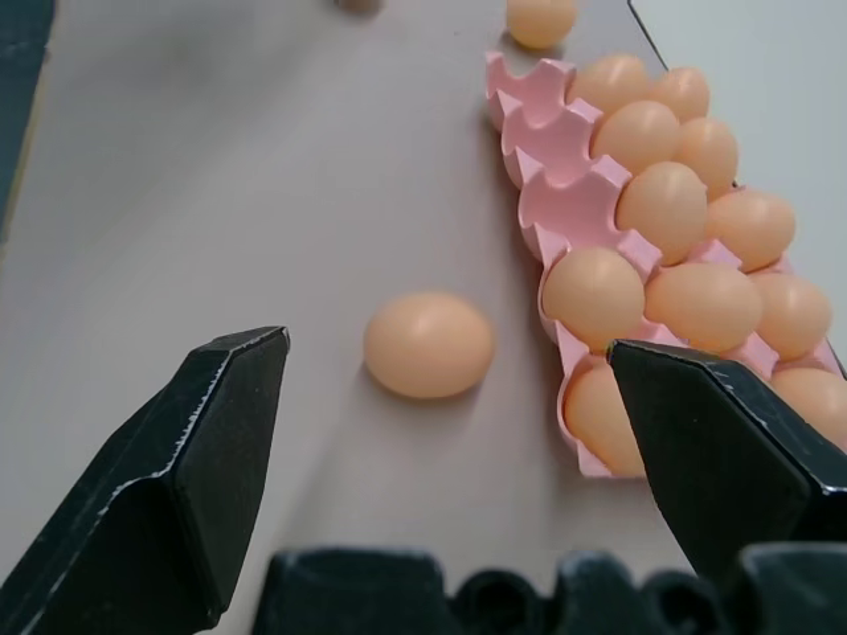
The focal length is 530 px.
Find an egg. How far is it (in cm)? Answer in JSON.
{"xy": [428, 340], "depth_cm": 17.8}
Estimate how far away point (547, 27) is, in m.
0.33
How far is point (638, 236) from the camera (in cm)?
22.6
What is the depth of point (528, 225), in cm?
23.6
